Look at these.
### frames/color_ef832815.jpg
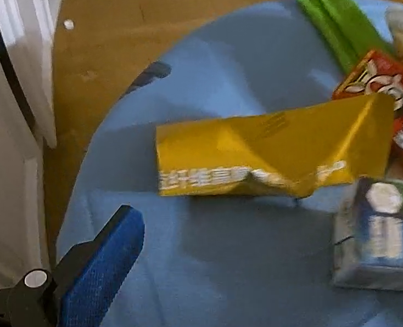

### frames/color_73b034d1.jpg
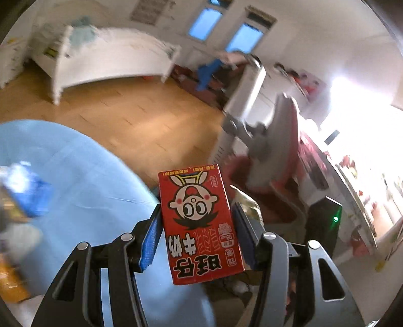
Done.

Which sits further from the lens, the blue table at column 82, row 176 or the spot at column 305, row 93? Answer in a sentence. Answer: Between the spot at column 305, row 93 and the blue table at column 82, row 176, the more distant from the lens is the spot at column 305, row 93.
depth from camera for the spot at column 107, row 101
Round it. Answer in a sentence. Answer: From the viewpoint of this photo, the spot at column 107, row 101 is 124 centimeters away.
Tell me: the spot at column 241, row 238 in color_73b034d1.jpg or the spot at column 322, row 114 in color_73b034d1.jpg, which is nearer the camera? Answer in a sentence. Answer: The nearer to the camera, of the spot at column 241, row 238 in color_73b034d1.jpg and the spot at column 322, row 114 in color_73b034d1.jpg, is the spot at column 241, row 238 in color_73b034d1.jpg.
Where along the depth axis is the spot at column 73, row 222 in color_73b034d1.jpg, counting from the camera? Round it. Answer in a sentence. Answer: The distance between the camera and the spot at column 73, row 222 in color_73b034d1.jpg comes out to 13 centimeters.
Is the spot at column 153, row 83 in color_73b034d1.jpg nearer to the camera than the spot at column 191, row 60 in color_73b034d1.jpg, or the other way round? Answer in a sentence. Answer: Of the spot at column 191, row 60 in color_73b034d1.jpg and the spot at column 153, row 83 in color_73b034d1.jpg, the lower depth value goes to the spot at column 153, row 83 in color_73b034d1.jpg.
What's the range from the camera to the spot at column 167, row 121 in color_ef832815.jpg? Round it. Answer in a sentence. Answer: The camera sees the spot at column 167, row 121 in color_ef832815.jpg at a depth of 21 centimeters.
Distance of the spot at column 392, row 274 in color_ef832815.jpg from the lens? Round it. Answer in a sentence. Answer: The image puts the spot at column 392, row 274 in color_ef832815.jpg at a depth of 13 centimeters.
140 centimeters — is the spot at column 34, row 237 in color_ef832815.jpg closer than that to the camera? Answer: yes
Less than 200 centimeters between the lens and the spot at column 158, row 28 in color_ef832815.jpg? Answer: yes
